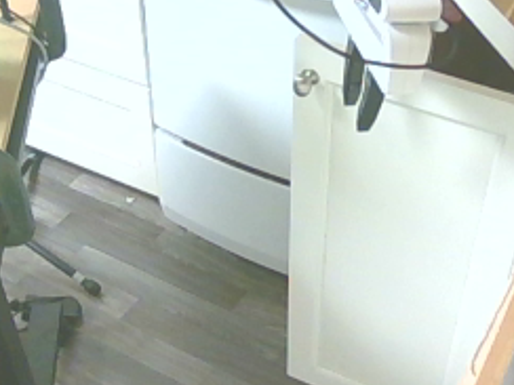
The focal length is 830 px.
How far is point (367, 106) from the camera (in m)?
0.935
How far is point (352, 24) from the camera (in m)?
0.934
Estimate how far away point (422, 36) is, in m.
0.827
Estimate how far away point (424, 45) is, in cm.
82.9
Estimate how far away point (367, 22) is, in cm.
89.0
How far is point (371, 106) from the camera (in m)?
0.937
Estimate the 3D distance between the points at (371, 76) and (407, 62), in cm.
7.9
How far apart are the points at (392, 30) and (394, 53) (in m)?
0.023
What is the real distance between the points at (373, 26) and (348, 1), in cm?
7.8
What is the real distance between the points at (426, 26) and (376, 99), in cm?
13.0
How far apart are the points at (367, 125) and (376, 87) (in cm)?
6.2
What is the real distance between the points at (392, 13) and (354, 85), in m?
0.191
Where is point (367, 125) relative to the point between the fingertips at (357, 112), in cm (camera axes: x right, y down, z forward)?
1.1, 1.5, -2.5
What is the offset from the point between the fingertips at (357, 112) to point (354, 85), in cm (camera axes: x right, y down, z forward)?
-0.2, -3.3, 0.2
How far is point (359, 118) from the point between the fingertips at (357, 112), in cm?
3.7
